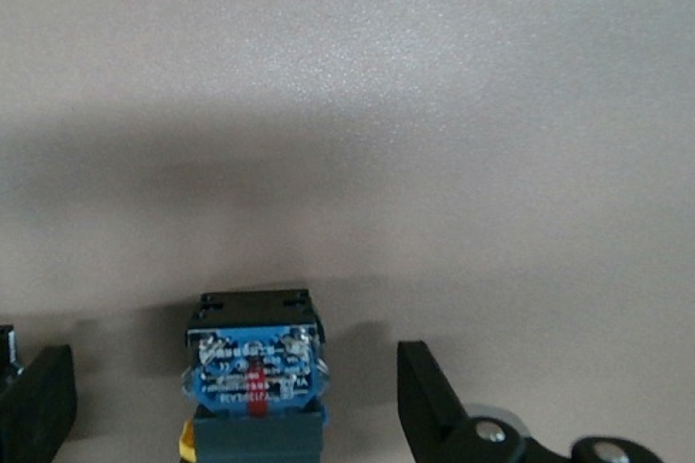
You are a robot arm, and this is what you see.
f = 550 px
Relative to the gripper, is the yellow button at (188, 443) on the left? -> yes
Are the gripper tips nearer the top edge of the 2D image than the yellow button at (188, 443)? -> yes
